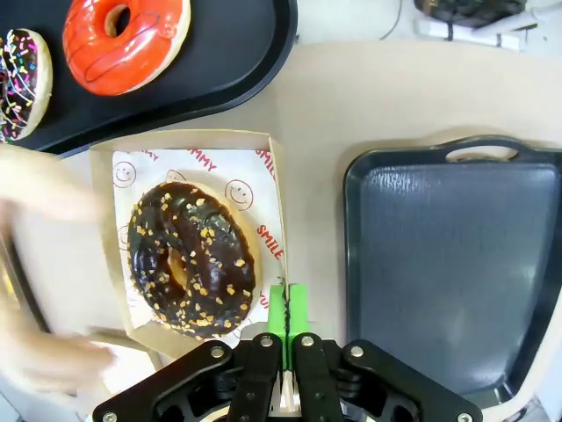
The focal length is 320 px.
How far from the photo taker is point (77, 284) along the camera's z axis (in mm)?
381

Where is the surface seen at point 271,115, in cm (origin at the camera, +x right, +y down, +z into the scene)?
(-0.9, -9.6, 28.8)

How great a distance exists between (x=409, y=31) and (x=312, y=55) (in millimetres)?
101

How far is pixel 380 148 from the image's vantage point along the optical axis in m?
0.263

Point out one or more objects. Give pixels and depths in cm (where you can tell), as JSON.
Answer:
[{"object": "box", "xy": [180, 140], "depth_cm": 16.3}, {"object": "red donut", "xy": [133, 53]}, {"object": "chocolate donut", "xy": [215, 255], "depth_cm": 16.4}]

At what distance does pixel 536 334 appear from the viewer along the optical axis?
31.9 centimetres

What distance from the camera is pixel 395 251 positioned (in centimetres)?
31.2

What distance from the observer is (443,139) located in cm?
27.8

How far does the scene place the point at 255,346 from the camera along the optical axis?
10.6 cm

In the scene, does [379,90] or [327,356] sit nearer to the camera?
[327,356]

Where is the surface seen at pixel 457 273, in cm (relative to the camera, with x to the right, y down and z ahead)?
(19.5, 6.2, 31.4)

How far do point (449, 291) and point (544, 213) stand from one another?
15.2 cm

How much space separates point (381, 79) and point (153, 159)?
21.3cm

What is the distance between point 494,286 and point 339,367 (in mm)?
321

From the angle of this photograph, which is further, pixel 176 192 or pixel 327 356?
pixel 176 192

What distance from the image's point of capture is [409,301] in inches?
12.99

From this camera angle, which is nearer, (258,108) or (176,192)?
(176,192)

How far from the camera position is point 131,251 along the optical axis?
0.591 feet
